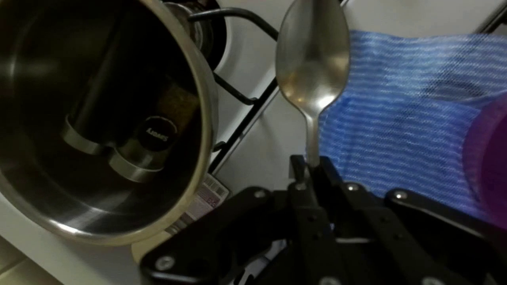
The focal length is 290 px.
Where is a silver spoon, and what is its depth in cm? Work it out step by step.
Position in the image: (313, 71)
Edge pixels: (278, 83), (346, 83)
Size in pixels = 346 - 278 = 68 px
Actual size: about 3.8 cm
Depth = focal length * actual size / size in pixels = 290 * 3.8 / 68 = 16.2 cm
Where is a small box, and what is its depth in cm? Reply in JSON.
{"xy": [208, 192], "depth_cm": 27.0}
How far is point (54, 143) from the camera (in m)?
0.238
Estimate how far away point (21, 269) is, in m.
0.279
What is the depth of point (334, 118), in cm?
25.5
